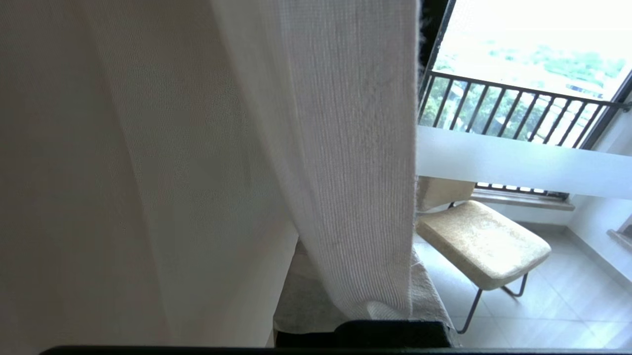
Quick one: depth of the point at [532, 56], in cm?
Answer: Estimated at 205.9 cm.
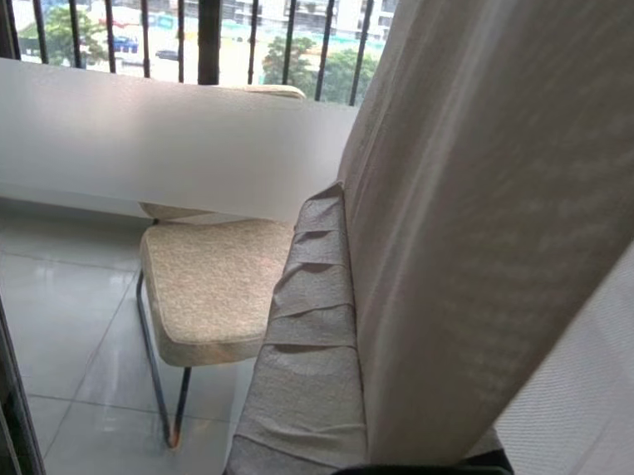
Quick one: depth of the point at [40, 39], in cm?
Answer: Estimated at 181.3 cm.
